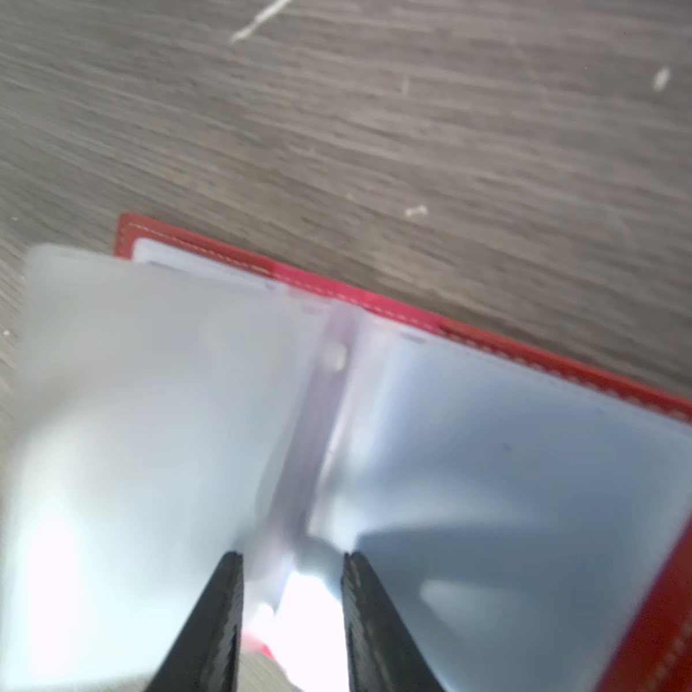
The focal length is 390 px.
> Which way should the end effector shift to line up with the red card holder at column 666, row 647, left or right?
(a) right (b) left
(a)
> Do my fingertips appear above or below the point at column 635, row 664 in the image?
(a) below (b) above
(b)
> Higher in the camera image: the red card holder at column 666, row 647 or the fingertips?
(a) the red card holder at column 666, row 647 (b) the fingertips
(b)
